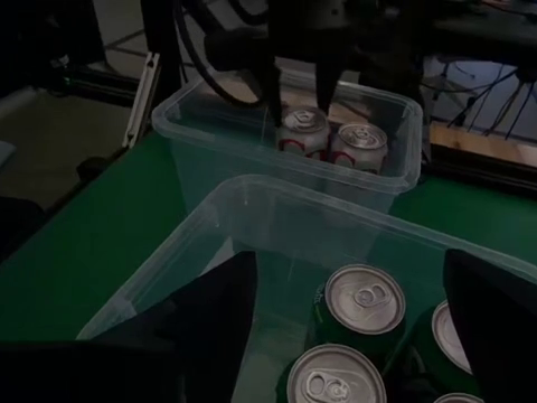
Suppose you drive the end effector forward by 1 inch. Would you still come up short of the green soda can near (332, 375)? Yes
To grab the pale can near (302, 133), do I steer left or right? Left
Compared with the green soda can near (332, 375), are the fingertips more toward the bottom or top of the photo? Top
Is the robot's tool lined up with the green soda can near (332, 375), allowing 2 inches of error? No
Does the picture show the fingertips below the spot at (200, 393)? No
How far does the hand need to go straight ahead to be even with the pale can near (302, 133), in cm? 29.7 centimetres
